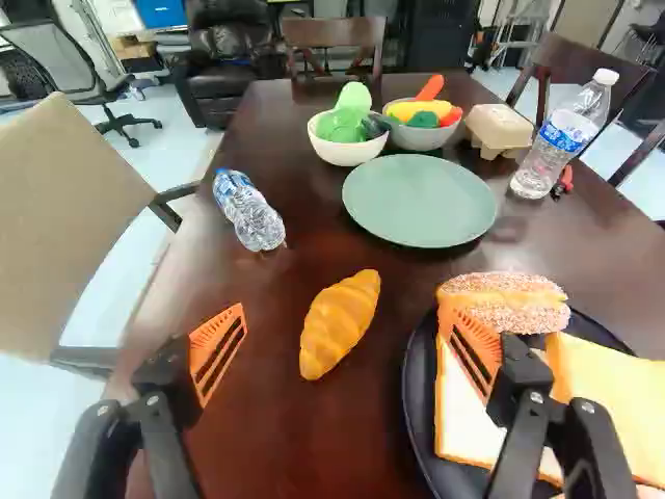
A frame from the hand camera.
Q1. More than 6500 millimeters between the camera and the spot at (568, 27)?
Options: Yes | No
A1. No

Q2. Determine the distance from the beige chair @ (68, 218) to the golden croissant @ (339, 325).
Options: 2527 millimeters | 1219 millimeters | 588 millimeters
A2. 588 millimeters

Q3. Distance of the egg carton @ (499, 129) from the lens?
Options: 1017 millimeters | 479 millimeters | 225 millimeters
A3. 479 millimeters

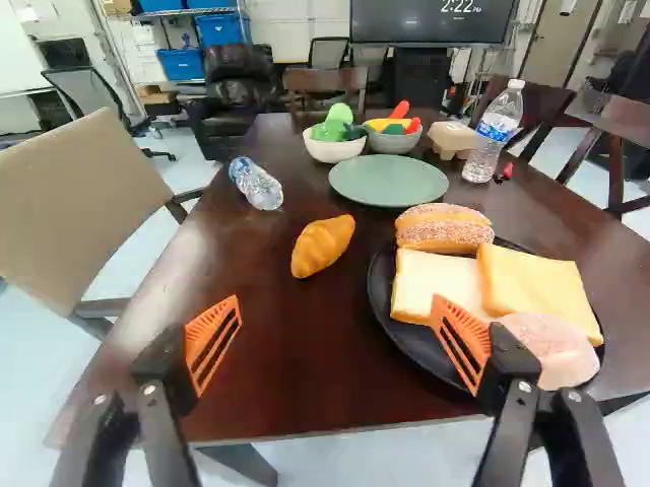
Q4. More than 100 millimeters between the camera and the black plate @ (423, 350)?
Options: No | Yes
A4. Yes

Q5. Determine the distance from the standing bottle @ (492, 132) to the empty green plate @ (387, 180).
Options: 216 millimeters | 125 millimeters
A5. 216 millimeters

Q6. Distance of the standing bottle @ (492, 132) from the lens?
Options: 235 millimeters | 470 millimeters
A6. 470 millimeters

